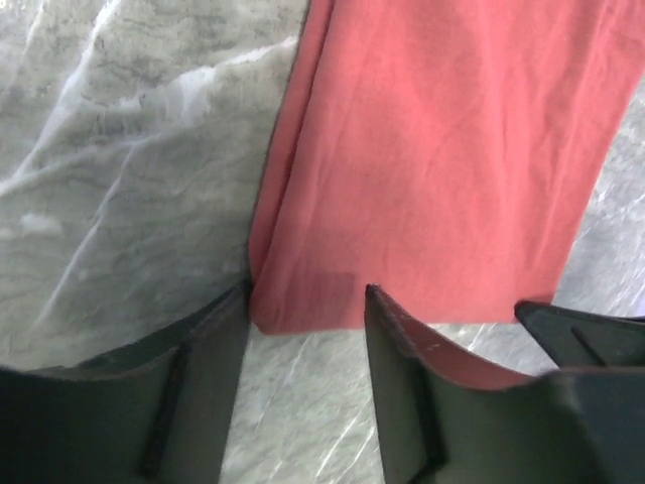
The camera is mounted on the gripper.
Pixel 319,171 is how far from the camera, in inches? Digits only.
5.7
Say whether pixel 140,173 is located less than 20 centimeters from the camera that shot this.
Yes
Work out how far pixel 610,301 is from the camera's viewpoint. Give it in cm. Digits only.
48.4
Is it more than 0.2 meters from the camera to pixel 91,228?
No
